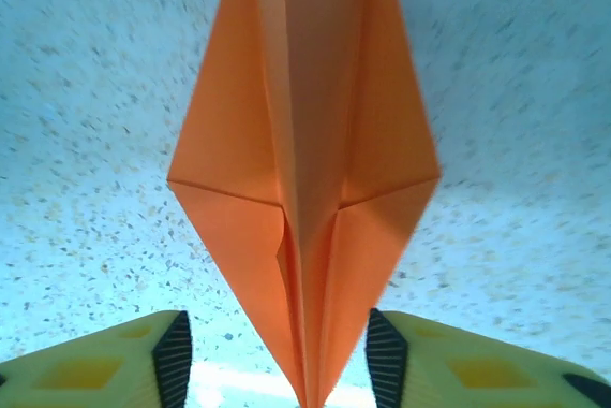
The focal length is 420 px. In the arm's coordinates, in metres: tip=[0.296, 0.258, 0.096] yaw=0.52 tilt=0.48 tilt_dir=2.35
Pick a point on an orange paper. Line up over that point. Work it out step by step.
Orange paper: at (304, 176)
Spot straight below the gripper: (303, 267)
Offset right in the picture ~ 0.002 m
Offset up in the picture ~ 0.035 m
Picture right, in the arm's axes = (cos(yaw), sin(yaw)) = (cos(0.52), sin(0.52)) = (0.868, 0.497)
Picture up, in the arm's axes = (-sin(yaw), cos(yaw)) = (-0.497, 0.868)
Move = offset right * picture right + offset up * picture up = 0.002 * (0.868, 0.497) + 0.035 * (-0.497, 0.868) = (-0.016, 0.031) m
New position = tip + move = (0.296, 0.258) + (-0.016, 0.031) = (0.280, 0.289) m
Distance to move = sqrt((-0.016)**2 + 0.031**2) = 0.035 m
Lined up to begin with (within 0.02 m)? 0.035 >= 0.02, so no
